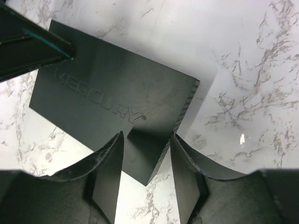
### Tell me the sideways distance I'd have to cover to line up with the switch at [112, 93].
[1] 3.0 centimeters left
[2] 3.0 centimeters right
[1] 3.0 centimeters left

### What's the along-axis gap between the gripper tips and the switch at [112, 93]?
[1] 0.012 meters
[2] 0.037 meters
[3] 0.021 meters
[2] 0.037 meters

